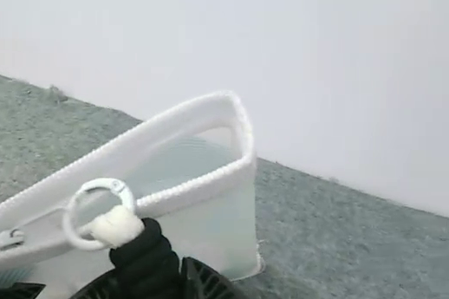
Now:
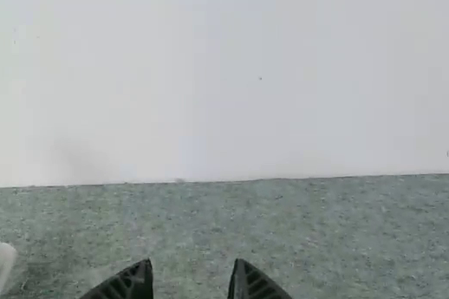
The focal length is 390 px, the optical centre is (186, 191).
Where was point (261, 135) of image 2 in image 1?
[448, 165]
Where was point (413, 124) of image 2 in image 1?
out of view
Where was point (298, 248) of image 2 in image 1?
out of view
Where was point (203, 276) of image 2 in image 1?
[339, 289]
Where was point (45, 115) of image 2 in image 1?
[226, 71]
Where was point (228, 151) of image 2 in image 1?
[400, 168]
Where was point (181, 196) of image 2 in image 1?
[332, 197]
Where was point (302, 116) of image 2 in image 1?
out of view
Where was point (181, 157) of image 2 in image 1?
[344, 157]
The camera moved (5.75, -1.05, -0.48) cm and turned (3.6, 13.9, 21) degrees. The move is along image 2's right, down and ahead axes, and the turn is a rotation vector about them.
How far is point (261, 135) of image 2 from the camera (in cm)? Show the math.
In image 1: (448, 165)
Lens distortion: small
Corrected for the turn = (448, 165) rotated by (-3.6, -13.9, -21) degrees = (310, 125)
Shift in x = 310 - 261 = 49 px
Pixels from centre = 310 - 186 = 124 px
Depth = (focal length * move right - pixels from centre * move ahead) / shift = (390 * 5.75 - 124 * (-0.48)) / 49 = (2242.5 - (-59.52)) / 49 = 2302.02 / 49 = 47.0 cm
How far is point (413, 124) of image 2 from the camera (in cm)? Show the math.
In image 1: out of view, so can't triangulate
Depth by eye ~ 45.7 cm
